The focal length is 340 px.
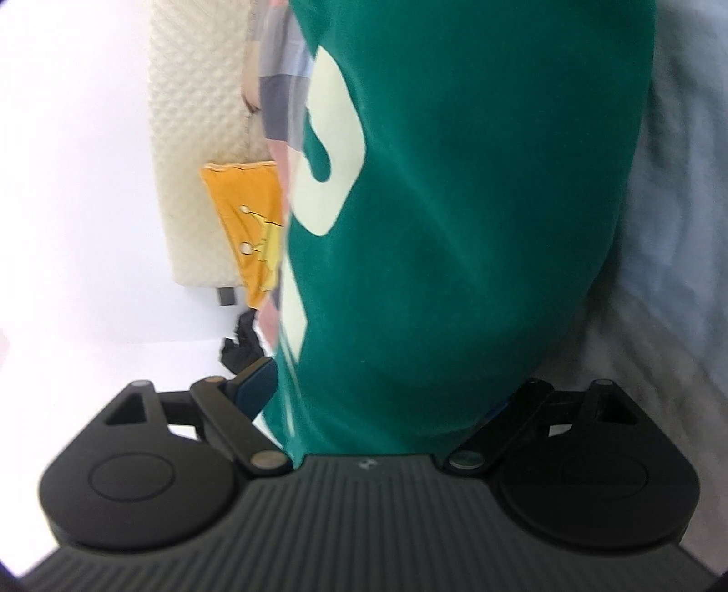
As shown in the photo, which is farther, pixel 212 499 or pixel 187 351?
pixel 187 351

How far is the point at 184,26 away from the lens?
2.357 ft

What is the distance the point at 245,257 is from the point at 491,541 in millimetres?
1267

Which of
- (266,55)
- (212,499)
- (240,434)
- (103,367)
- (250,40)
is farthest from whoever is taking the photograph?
(103,367)

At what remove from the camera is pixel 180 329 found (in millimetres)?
1641

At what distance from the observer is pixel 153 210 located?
1.18m

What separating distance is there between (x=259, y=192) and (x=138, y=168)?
1.926 ft

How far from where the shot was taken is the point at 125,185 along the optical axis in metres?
1.06

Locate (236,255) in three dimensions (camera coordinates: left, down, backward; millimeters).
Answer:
(513, -104, -1217)

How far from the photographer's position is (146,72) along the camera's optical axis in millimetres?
817

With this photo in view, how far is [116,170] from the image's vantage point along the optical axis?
1.01 m

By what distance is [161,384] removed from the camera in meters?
1.45

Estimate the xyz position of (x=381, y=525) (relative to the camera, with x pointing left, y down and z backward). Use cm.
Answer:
(-0.2, 3.7, -4.2)

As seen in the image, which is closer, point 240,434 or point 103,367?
point 240,434

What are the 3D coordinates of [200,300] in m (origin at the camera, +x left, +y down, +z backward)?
(0.869, 0.093, -1.571)

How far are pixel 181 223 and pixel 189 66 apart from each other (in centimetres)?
61.8

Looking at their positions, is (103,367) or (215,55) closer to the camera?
(215,55)

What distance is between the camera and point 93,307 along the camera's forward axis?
1323mm

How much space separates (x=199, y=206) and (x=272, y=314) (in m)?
0.51

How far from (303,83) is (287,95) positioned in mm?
89

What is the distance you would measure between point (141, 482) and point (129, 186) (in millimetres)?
1453

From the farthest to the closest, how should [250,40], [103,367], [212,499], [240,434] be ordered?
[103,367] → [250,40] → [240,434] → [212,499]

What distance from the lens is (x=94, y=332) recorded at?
4.579 feet
